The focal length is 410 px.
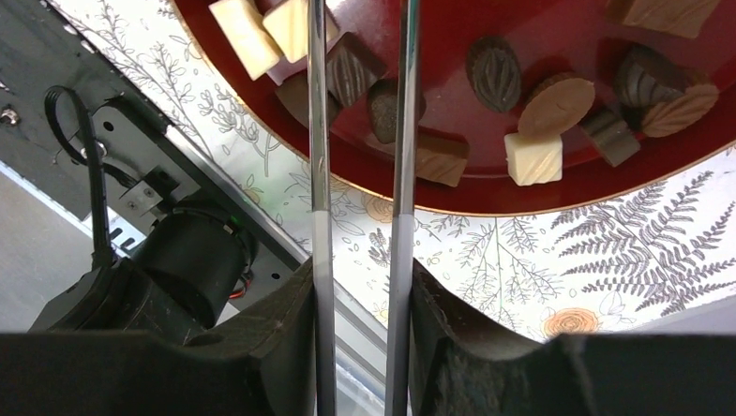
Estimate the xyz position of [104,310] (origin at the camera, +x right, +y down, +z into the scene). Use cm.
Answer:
(-10.8, 4.2, 16.3)

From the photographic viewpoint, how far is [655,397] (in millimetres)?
31

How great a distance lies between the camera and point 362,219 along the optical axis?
267 mm

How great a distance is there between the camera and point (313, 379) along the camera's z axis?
105 millimetres

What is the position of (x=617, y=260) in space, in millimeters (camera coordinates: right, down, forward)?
(164, 34, 265)

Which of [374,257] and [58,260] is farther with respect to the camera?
[58,260]

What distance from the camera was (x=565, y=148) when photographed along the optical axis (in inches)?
8.54

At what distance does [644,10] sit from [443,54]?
83 millimetres

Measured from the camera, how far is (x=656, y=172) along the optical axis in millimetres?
199

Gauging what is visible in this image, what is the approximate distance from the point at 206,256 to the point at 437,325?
18.6 centimetres

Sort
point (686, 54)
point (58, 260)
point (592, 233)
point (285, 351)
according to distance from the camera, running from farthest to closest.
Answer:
point (58, 260) > point (592, 233) > point (686, 54) > point (285, 351)

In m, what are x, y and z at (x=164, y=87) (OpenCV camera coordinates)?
(-0.114, -0.068, 0.227)

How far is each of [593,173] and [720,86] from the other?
0.066m

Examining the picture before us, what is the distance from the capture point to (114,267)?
7.28 inches

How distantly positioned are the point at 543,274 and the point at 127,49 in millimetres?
289

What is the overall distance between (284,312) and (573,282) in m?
0.250

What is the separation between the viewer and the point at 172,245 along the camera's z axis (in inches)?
8.91

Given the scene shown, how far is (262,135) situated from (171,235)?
0.258ft

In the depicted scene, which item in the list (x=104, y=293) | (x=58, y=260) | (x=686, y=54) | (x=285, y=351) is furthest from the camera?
(x=58, y=260)

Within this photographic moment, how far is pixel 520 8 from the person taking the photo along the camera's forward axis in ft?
0.602

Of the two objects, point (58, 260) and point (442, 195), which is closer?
point (442, 195)

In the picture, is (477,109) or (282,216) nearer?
(477,109)

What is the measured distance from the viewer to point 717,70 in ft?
0.624
